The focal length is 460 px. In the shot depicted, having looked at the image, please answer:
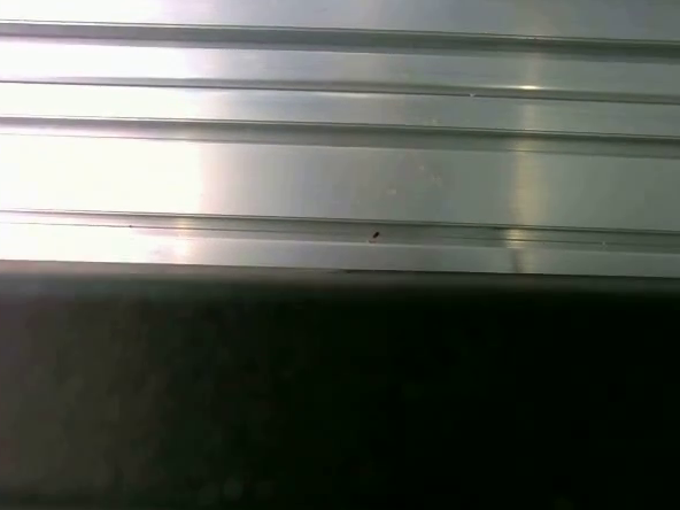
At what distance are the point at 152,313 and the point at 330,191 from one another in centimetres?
8.8

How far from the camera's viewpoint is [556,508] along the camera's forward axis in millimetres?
162

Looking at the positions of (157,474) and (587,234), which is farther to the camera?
(587,234)

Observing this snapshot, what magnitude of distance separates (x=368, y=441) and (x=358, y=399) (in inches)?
0.62

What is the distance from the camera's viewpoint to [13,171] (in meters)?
0.20

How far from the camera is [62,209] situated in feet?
0.67

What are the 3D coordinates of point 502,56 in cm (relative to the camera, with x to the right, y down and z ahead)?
(6.9, -8.4, 19.1)

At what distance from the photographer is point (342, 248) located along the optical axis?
0.664ft

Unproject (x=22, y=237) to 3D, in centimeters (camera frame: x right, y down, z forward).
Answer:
(-14.3, -0.8, 20.6)

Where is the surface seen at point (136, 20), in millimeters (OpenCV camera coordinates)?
(-86, -99, 193)

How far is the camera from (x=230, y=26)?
193 mm

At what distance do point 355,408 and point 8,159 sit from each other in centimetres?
18.5

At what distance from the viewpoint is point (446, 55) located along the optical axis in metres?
0.19

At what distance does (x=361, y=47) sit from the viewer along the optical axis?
0.19 meters

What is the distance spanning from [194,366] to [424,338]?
8.3cm

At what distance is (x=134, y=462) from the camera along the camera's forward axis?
0.542 ft

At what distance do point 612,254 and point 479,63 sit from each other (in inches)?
3.98

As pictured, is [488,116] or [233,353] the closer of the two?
[233,353]

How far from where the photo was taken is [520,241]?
19.8cm

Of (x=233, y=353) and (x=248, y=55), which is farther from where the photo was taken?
(x=248, y=55)

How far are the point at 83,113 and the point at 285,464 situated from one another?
0.552 ft
